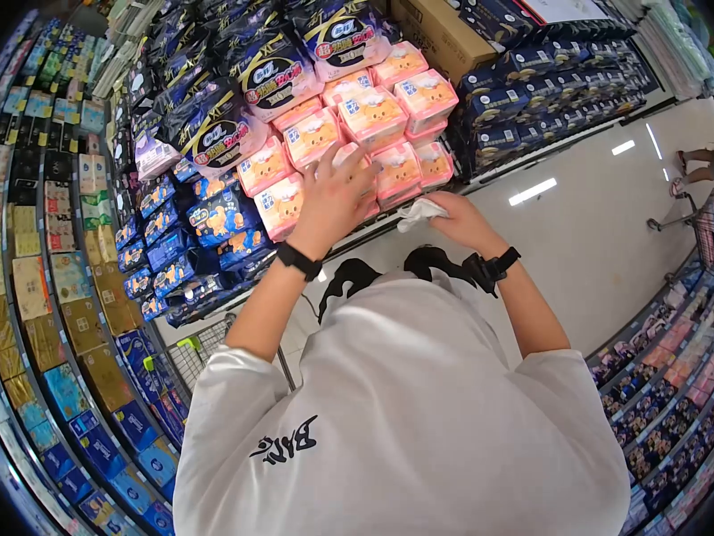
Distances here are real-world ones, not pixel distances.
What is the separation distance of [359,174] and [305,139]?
150mm

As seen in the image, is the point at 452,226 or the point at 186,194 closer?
the point at 452,226

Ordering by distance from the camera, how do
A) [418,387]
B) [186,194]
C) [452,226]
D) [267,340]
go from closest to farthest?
[418,387], [267,340], [452,226], [186,194]

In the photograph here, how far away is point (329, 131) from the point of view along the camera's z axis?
447 millimetres

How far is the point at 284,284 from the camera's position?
36.9 cm

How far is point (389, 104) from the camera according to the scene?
0.430 metres

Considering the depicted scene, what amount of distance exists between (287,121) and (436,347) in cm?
46.1

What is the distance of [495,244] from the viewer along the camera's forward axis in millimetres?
391

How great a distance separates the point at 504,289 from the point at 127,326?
2.416 meters

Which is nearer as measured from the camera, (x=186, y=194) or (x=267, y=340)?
(x=267, y=340)

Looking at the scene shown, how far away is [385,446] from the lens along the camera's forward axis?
0.176 m

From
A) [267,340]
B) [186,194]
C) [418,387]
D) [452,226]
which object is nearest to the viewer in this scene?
[418,387]

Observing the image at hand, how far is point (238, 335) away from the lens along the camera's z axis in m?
0.363

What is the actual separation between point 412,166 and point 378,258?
963 mm

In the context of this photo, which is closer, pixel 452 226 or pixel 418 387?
pixel 418 387

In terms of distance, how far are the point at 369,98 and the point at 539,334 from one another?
48.7 centimetres

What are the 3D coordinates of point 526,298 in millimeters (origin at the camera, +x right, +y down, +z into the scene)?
(253, 46, 354)

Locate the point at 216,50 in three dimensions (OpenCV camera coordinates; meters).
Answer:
(-0.262, -0.397, 0.334)

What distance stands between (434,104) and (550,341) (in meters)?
0.446

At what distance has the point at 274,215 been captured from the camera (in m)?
0.482

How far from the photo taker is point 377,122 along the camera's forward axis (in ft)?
1.424

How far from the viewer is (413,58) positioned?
1.371 feet

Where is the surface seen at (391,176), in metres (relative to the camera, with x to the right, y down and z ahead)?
(0.070, -0.183, 0.529)
